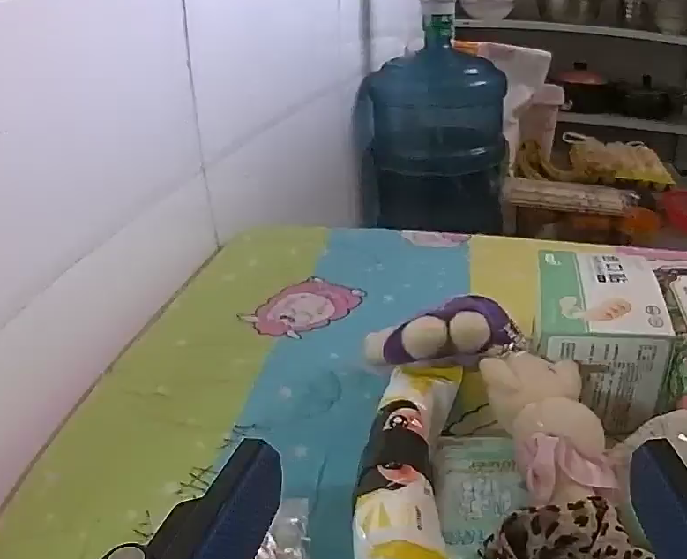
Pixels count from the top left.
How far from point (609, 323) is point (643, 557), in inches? Approximately 5.0 inches.
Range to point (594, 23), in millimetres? It's about 1751 millimetres away.
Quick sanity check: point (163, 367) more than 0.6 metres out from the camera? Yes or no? no
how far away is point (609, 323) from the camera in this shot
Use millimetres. About 235 millimetres.
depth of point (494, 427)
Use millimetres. Depth: 273 millimetres.
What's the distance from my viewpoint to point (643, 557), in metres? That's 0.134 metres.
